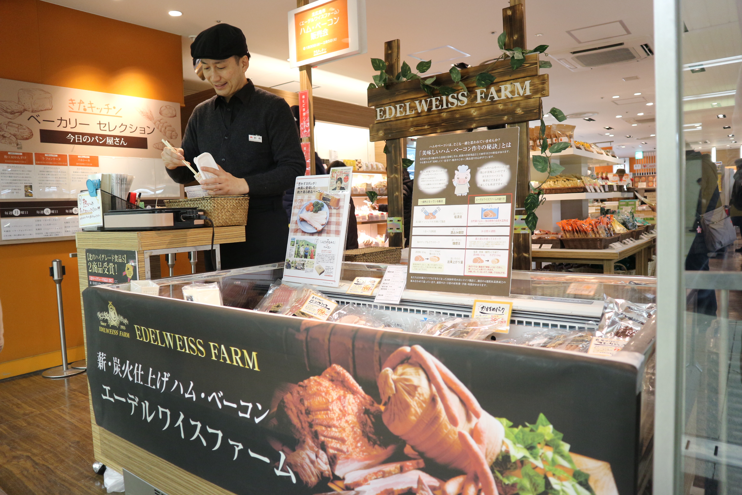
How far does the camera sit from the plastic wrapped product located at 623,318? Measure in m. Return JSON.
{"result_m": 1.69}
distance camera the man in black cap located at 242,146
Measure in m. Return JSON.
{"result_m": 2.76}
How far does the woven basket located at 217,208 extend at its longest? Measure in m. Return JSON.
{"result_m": 0.32}
